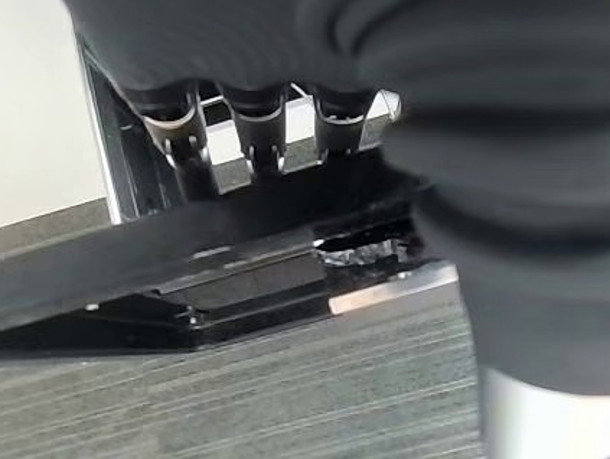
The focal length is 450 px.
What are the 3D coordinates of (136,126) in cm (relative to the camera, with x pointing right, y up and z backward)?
(-10.1, 6.0, -29.2)

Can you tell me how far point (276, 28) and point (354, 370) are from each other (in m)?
0.617

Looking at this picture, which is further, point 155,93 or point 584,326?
point 155,93

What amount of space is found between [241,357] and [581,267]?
0.646 m

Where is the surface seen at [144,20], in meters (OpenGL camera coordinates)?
(-0.022, 0.028, -0.068)

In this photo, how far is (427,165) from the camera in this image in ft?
0.199

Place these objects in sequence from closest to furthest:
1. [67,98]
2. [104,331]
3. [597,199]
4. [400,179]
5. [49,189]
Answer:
[597,199] < [400,179] < [104,331] < [67,98] < [49,189]

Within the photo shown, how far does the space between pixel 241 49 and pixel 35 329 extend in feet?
0.393

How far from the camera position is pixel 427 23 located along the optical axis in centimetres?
5.1

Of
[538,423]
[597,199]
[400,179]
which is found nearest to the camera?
[597,199]

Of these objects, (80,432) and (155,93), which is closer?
(155,93)

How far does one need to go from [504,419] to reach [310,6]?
7.6cm

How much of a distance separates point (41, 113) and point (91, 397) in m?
0.403

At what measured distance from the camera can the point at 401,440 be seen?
0.600 m

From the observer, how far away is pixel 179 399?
653mm

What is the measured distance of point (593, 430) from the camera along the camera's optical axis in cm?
7.2

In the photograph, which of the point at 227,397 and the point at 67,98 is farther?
the point at 227,397

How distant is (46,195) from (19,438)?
0.368 m

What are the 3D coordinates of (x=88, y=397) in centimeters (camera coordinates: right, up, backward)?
(-32.7, -25.5, -67.1)

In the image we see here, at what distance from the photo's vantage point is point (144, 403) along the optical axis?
0.658 m

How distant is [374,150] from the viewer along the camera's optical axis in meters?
0.104

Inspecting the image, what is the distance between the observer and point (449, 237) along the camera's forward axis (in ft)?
0.212

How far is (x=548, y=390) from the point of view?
71 mm
